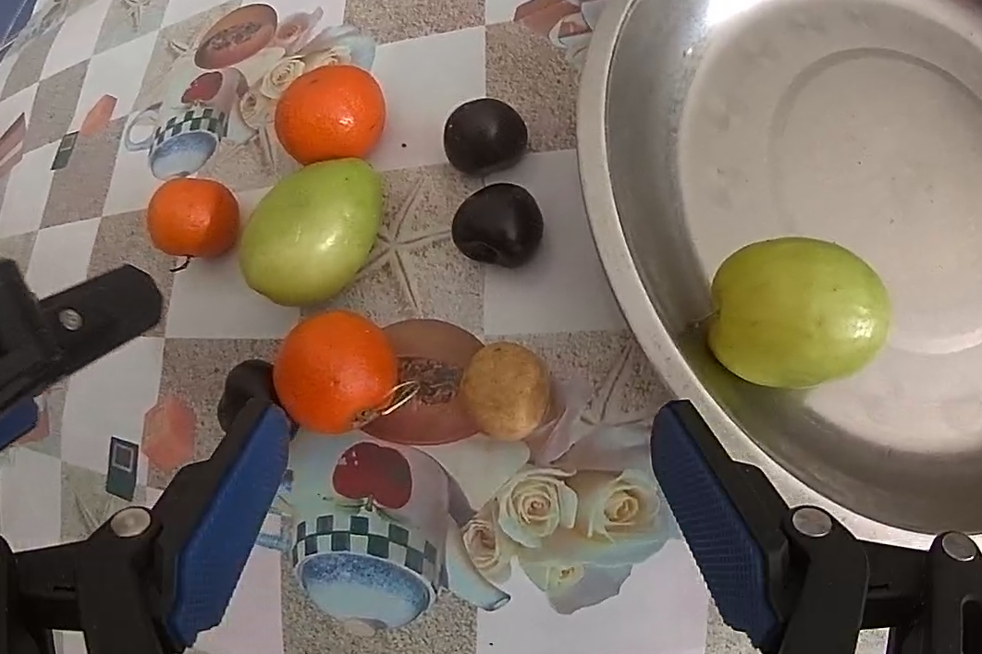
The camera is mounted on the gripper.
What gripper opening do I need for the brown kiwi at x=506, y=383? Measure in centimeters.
2.4cm
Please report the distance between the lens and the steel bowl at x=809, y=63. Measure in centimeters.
17.1cm
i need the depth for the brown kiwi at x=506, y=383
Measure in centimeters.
14.5cm
